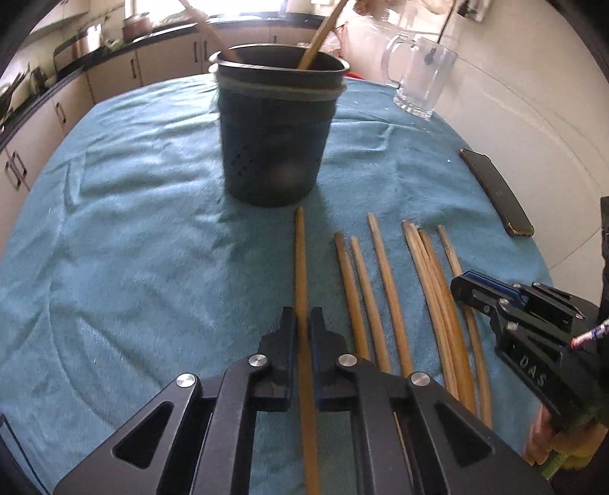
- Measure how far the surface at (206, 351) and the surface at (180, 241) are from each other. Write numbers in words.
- Seven centimetres.
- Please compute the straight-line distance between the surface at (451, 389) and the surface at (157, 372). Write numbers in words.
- Eighteen centimetres.
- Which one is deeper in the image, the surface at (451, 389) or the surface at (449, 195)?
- The surface at (449, 195).
